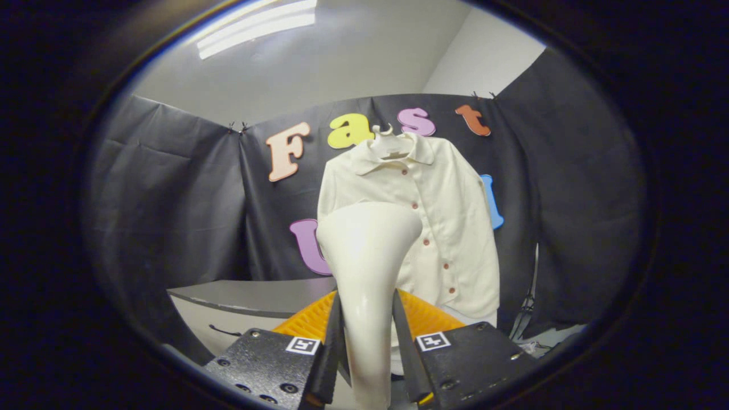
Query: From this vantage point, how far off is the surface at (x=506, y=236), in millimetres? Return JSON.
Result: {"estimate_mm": 716}
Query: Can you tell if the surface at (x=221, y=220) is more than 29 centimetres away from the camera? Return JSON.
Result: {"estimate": true}
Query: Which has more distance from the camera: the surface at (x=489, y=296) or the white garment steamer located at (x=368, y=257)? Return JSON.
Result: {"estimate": "surface at (x=489, y=296)"}
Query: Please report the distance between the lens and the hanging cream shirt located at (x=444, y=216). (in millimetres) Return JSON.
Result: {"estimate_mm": 423}
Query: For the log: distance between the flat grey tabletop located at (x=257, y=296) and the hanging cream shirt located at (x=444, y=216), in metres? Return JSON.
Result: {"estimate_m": 0.507}
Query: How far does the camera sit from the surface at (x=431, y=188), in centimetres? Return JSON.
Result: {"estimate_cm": 44.7}
